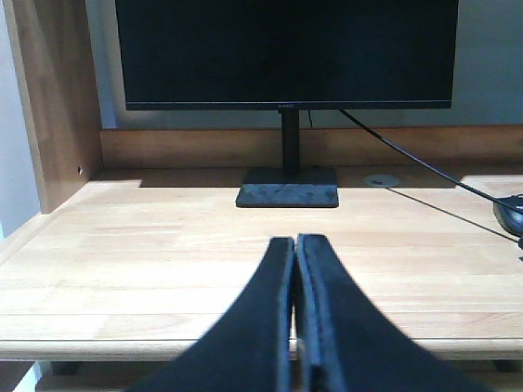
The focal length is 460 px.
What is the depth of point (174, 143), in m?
0.936
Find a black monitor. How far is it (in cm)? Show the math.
Position in the image: (287, 24)
Edge pixels: (123, 76), (452, 76)
Apparent span = 452 − 123 = 329 px
Real span ≈ 53.8 cm
Depth = focal length × real span / apparent span = 460 × 53.8 / 329 = 75.2 cm
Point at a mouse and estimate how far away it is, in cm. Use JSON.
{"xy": [517, 214], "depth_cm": 69.1}
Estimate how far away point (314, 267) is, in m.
0.096
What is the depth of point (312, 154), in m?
0.952
